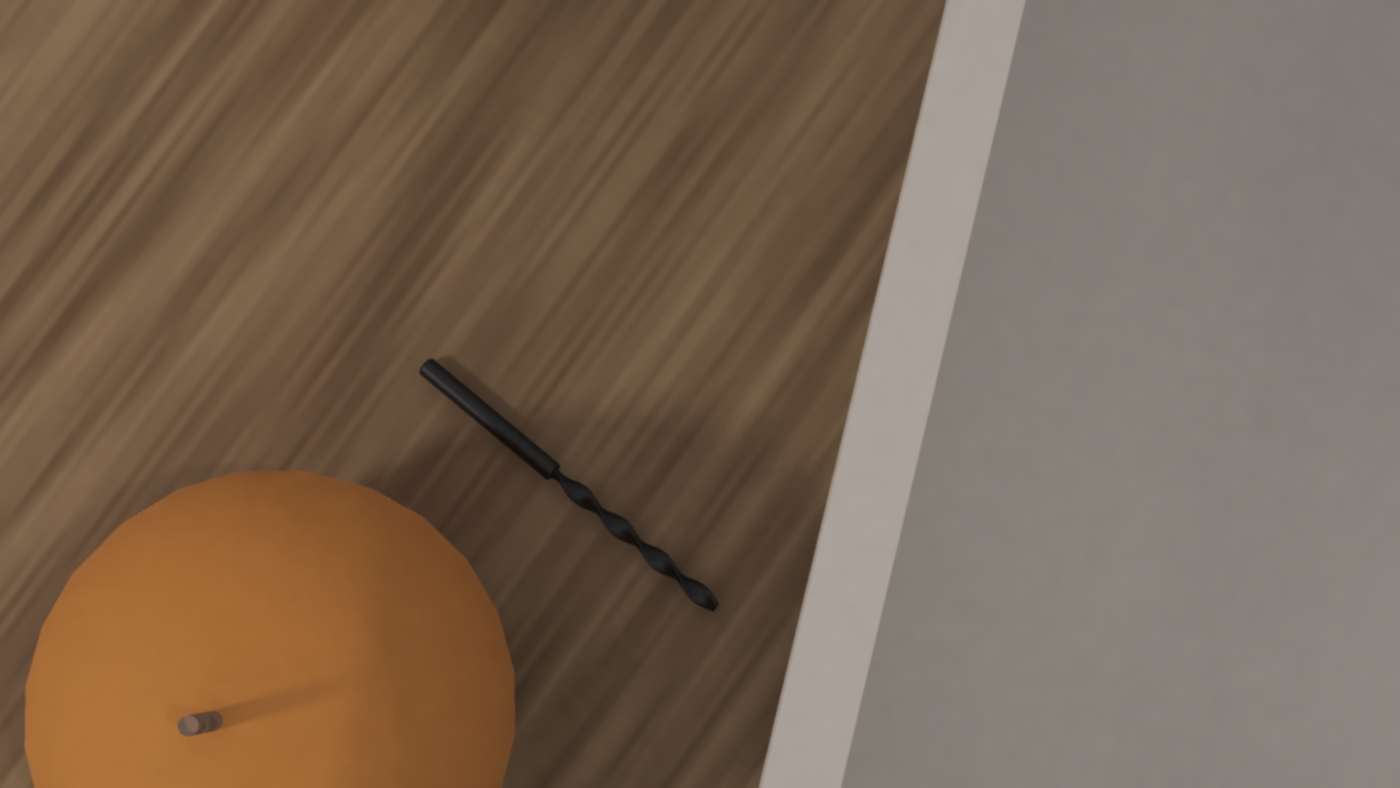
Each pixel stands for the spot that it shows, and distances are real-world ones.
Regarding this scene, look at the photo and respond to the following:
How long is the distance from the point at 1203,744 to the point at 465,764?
111mm

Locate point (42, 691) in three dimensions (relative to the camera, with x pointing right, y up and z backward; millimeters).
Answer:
(-84, -38, -261)

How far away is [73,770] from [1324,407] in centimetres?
18.5

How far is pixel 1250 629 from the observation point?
11.87 inches

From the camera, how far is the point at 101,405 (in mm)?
317

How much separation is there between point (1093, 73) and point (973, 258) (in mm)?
34

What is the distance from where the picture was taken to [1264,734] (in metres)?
0.300

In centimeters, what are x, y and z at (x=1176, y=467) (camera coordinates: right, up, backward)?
(7.1, -1.1, -30.5)

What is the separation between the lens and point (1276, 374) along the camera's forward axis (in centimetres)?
30.5

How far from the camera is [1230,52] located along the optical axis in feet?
1.019

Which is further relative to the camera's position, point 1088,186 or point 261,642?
point 1088,186

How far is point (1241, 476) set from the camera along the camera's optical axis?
0.304 m

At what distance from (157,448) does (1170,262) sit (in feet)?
0.518

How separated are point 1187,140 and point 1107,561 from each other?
6.5 cm

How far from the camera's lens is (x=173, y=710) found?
0.251 meters

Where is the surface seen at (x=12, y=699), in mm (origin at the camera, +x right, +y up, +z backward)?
(-106, -47, -313)

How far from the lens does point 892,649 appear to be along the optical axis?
0.997 feet

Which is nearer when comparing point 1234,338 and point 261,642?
point 261,642

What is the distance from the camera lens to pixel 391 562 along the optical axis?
264 millimetres

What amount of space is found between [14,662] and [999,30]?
0.223 m
